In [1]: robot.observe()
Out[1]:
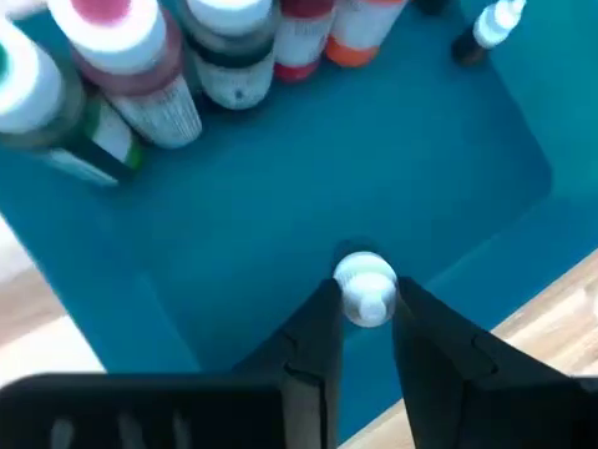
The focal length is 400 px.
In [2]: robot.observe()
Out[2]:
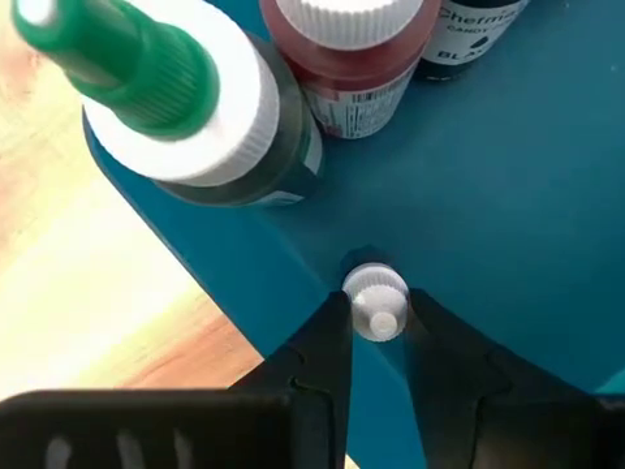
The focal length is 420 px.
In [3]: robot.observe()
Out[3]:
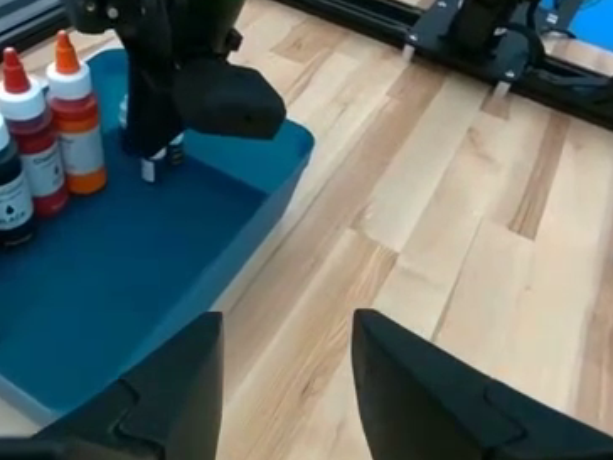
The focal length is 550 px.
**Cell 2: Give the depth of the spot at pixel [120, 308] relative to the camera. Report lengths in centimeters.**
~16.9 centimeters

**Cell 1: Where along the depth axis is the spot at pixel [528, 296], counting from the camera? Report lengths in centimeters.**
~17.0 centimeters

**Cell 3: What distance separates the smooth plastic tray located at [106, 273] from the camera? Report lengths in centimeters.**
~35.3 centimeters

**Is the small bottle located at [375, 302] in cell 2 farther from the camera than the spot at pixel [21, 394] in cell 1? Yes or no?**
yes

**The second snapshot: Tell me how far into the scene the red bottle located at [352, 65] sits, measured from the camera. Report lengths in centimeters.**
~7.4 centimeters

